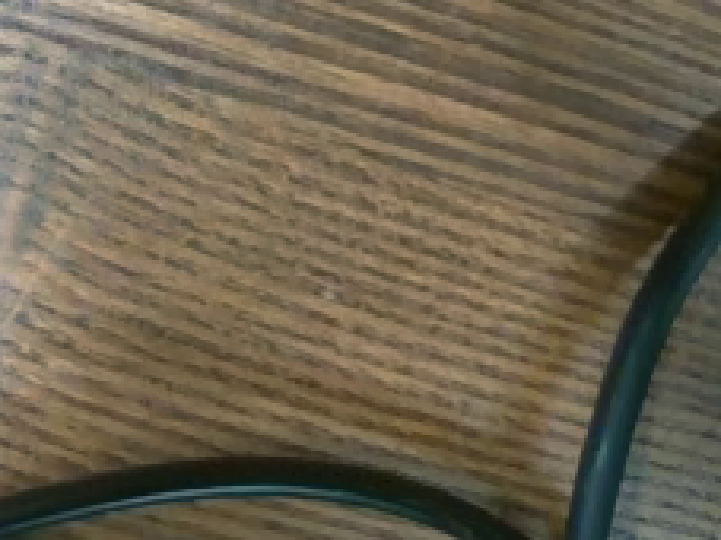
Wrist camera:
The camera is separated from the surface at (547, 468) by 102mm.
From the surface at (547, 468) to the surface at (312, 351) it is 26mm.
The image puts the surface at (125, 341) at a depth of 96mm.
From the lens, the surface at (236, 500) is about 102mm away.
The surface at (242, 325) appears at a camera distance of 96mm.
